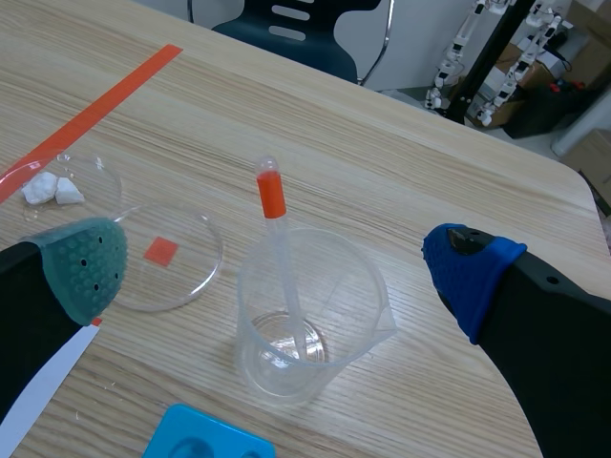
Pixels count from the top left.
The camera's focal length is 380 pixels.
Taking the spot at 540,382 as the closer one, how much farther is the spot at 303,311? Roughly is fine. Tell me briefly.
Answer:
Roughly 197 mm farther from the camera.
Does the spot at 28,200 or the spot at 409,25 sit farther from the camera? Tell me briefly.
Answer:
The spot at 409,25 sits farther back.
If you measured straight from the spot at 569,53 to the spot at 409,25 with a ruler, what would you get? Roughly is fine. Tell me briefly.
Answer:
Roughly 938 mm.
